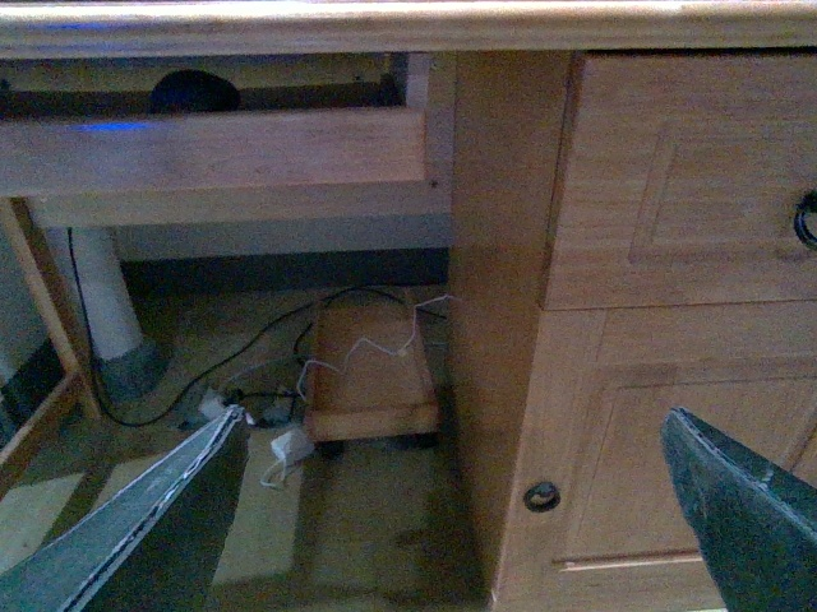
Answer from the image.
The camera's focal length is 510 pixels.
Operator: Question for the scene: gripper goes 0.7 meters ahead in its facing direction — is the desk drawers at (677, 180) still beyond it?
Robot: no
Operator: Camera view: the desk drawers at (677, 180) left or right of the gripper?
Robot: Going by the photo, right.
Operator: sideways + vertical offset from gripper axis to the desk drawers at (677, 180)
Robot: You'd move 0.189 meters to the right and 0.033 meters down.
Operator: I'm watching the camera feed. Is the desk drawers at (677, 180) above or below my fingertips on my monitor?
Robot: The desk drawers at (677, 180) appears above the fingertips in the shot.
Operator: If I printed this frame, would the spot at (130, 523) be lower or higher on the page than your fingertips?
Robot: The spot at (130, 523) is lower in the frame.
